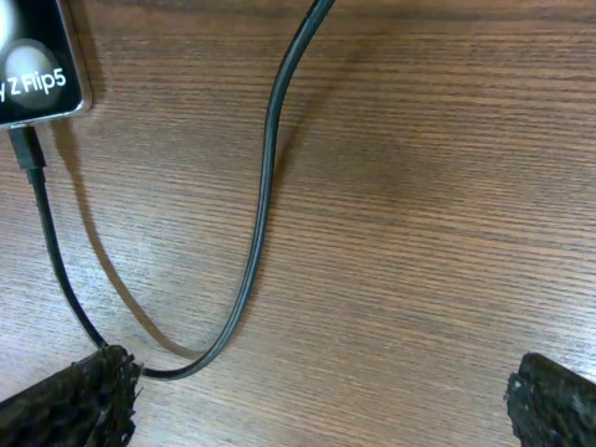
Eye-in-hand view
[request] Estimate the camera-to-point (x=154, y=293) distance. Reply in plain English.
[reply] The z-distance from the camera to point (x=154, y=293) is 19.8 centimeters.
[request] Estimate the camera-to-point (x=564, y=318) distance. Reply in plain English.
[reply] The z-distance from the camera to point (x=564, y=318) is 13.4 centimeters.
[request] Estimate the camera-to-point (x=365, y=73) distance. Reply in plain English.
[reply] The z-distance from the camera to point (x=365, y=73) is 13.9 centimeters.
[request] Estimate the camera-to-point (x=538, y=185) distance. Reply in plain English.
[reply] The z-distance from the camera to point (x=538, y=185) is 12.7 centimeters.
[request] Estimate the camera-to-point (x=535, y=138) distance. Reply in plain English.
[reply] The z-distance from the camera to point (x=535, y=138) is 12.4 centimeters.
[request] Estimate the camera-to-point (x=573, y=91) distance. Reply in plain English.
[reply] The z-distance from the camera to point (x=573, y=91) is 11.7 centimeters.
